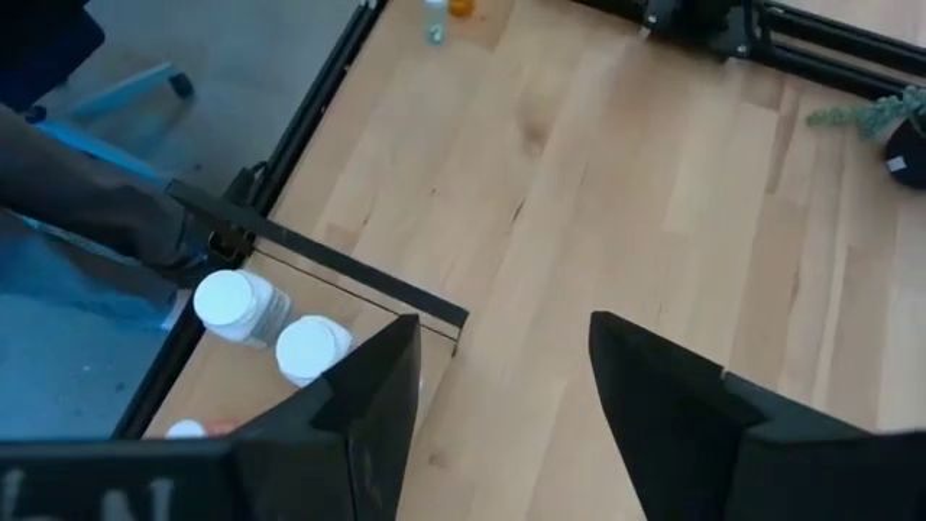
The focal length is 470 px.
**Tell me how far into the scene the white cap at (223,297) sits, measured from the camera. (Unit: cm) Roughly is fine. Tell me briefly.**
Somewhere near 32 cm.

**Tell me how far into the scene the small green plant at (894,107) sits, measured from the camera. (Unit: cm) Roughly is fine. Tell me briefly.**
Somewhere near 50 cm.

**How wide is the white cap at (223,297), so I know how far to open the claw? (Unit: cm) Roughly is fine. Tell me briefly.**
I'd say 4 cm.

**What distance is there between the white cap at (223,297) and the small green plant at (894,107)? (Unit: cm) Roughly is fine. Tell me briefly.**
About 67 cm, straight-line.

